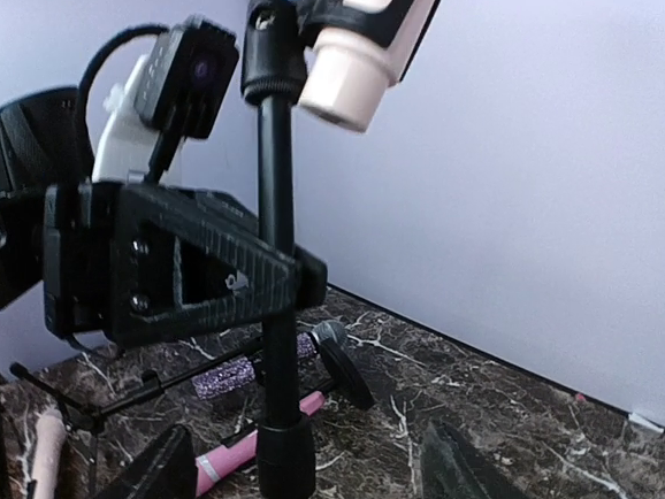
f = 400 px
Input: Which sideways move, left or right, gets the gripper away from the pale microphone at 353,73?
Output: left
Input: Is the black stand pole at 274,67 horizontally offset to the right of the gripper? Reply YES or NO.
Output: NO
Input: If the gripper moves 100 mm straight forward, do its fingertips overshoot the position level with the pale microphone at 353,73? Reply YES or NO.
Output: YES
